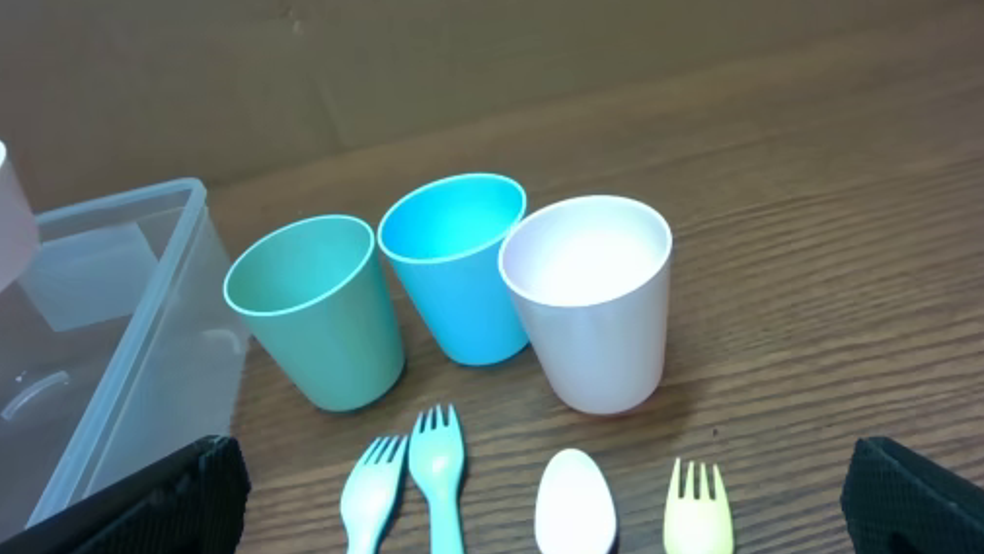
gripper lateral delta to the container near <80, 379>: Left 294 millimeters.
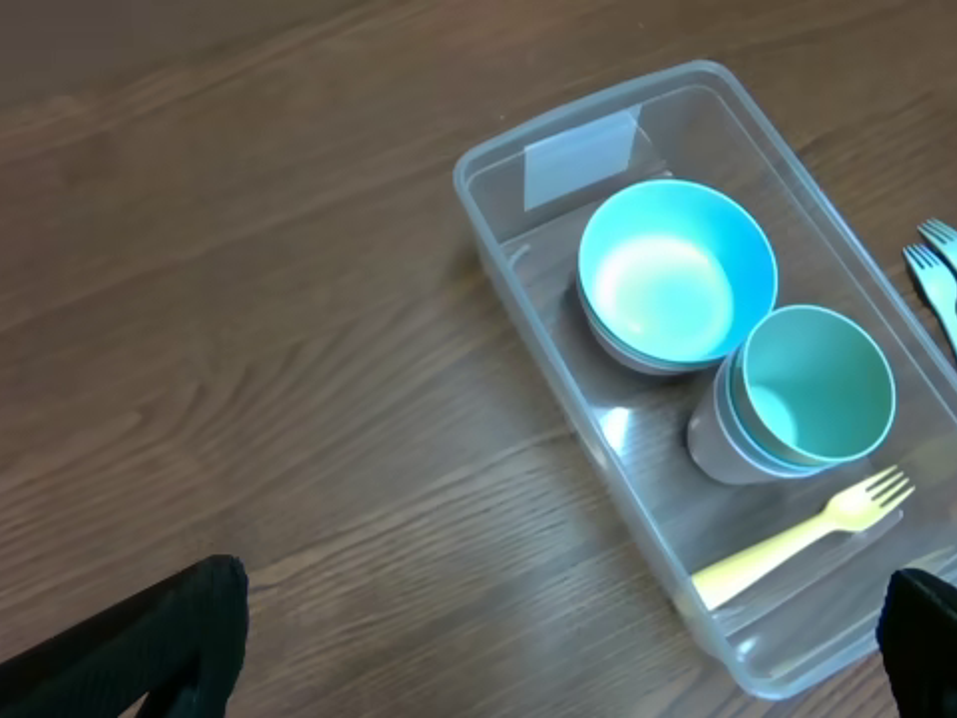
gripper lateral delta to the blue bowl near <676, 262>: Right 74 millimeters.
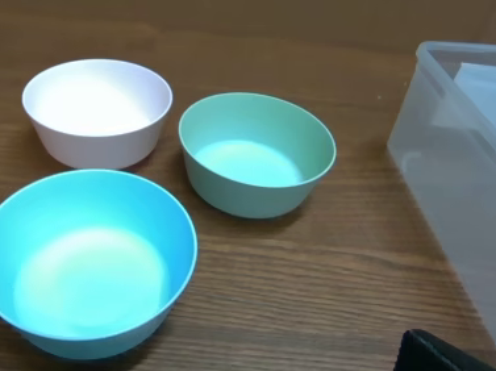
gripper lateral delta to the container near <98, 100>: Left 86 millimeters.
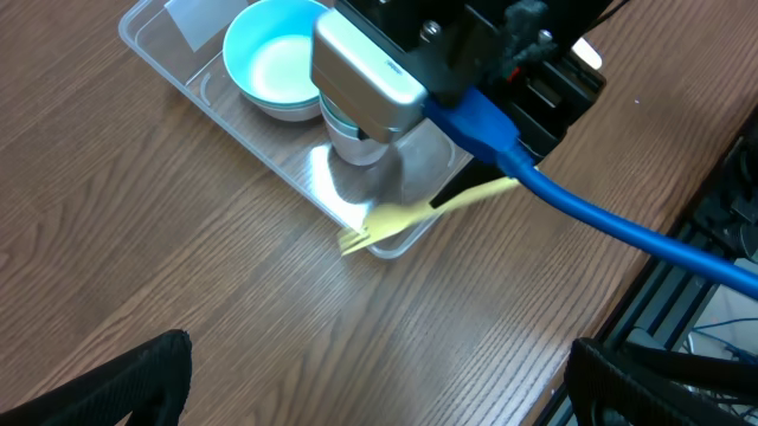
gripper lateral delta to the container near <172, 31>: Left 200 millimeters.
